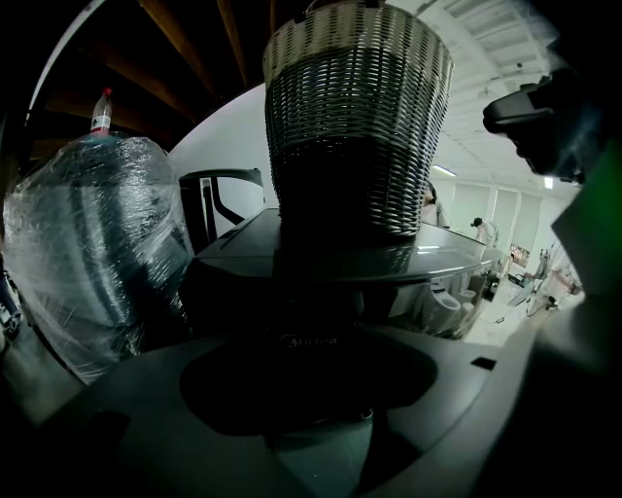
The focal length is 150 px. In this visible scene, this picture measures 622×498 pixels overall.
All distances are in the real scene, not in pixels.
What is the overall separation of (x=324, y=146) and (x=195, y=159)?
169.1cm

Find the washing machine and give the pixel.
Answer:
(457, 260)

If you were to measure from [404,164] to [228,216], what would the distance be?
977mm

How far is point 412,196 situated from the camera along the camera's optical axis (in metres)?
0.199

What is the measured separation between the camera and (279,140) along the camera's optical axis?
0.710ft

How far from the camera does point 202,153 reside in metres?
1.111

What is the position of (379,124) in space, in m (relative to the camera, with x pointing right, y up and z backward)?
(0.094, 0.169, -0.150)

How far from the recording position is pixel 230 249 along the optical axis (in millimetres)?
130

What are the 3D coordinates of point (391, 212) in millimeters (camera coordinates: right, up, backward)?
(120, 56, -197)

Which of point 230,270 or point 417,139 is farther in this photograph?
point 417,139

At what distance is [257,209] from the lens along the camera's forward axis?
973mm

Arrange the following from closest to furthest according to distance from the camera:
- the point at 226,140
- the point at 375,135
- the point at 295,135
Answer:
the point at 375,135
the point at 295,135
the point at 226,140

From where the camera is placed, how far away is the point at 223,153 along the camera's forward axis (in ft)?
3.810

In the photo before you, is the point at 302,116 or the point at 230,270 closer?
the point at 230,270

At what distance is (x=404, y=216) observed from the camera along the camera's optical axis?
0.667ft

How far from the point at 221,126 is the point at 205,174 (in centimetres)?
79.5

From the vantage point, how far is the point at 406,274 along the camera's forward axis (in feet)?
0.342
